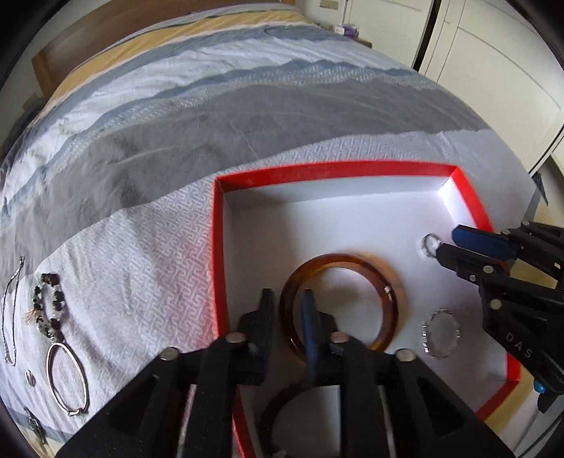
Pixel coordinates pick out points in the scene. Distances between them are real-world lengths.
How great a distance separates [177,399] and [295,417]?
8.1 centimetres

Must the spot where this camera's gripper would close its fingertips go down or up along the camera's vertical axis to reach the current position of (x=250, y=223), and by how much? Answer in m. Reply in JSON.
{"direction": "up", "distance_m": 0.046}

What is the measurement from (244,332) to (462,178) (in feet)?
0.672

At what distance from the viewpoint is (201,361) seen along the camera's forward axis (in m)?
0.070

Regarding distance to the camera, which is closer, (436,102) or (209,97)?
(209,97)

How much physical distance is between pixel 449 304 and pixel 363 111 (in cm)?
23.5

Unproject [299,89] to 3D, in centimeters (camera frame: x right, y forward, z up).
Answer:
(1.7, 24.6, 20.7)

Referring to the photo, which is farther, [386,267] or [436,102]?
[436,102]

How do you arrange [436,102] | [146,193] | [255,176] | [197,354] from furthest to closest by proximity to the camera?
[436,102]
[146,193]
[255,176]
[197,354]

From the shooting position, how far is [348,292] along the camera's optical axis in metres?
0.132

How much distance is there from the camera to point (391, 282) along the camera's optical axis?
137 millimetres

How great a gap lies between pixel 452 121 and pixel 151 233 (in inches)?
18.37

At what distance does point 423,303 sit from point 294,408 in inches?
4.45

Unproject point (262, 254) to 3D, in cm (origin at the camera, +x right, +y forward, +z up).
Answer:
(-1.6, 13.9, -0.9)

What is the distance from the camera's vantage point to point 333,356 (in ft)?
0.236

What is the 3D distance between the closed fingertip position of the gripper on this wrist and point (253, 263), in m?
0.029

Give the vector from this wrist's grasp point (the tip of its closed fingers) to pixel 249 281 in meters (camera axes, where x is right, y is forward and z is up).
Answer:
(-0.023, 0.000, 0.009)

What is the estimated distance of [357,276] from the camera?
137 millimetres

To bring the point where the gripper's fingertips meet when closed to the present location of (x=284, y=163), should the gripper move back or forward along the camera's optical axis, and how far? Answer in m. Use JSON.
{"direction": "forward", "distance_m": 0.042}

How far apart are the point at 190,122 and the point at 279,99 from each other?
0.112 meters

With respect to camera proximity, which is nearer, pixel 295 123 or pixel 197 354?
pixel 197 354

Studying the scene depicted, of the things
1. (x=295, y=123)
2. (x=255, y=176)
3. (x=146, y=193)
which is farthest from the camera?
(x=295, y=123)

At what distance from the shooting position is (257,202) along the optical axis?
14.8 centimetres

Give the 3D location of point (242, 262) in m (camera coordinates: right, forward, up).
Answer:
(-0.028, 0.135, -0.014)

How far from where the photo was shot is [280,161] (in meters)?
0.174

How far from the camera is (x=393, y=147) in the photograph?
193 millimetres

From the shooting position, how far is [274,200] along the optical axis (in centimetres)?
15.0
